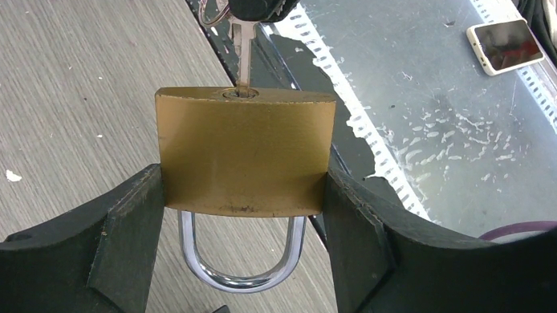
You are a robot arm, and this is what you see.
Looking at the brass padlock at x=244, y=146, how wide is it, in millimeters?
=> 65
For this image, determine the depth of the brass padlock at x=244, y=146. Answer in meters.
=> 0.128
